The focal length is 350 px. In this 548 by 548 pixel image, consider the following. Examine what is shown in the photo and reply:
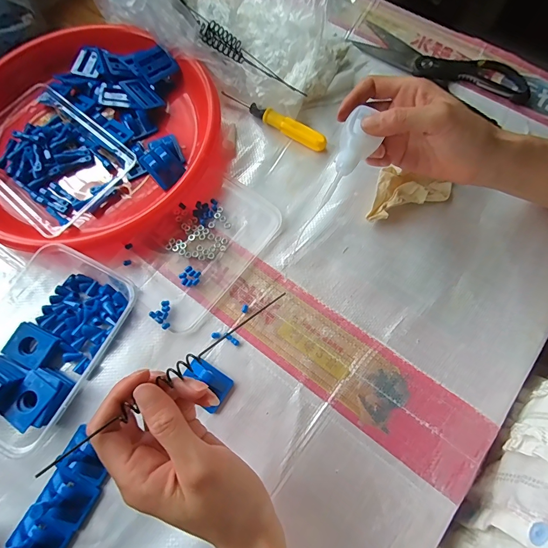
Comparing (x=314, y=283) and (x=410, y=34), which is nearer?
(x=314, y=283)

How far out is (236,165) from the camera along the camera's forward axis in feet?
1.320

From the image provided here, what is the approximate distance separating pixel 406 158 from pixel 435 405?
0.750 feet

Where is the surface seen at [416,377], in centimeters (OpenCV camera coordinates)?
(12.9, 9.4, 31.4)

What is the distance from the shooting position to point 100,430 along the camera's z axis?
8.13 inches

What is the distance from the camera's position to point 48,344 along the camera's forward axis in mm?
331

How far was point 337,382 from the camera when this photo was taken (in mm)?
317

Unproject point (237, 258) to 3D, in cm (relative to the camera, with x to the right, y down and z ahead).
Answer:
(-3.8, -1.7, 36.4)

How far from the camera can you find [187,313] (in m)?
0.347

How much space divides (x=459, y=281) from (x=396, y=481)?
193mm

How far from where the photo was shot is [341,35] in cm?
45.9

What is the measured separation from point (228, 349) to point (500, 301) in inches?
10.53

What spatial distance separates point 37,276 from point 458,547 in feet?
1.568

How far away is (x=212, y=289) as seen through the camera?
0.354 m

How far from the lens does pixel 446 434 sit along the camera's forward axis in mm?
298

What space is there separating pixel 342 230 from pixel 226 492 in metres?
0.261

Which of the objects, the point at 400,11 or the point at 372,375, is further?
the point at 400,11

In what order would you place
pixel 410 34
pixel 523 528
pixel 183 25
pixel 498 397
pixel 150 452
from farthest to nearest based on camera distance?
pixel 410 34
pixel 183 25
pixel 498 397
pixel 523 528
pixel 150 452

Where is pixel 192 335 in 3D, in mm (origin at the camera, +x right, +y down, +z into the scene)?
(-80, 60, 340)

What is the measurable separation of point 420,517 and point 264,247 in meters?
0.272

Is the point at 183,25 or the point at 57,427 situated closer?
the point at 57,427

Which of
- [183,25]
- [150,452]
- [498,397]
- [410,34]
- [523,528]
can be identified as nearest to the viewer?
[150,452]

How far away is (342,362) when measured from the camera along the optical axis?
0.323m
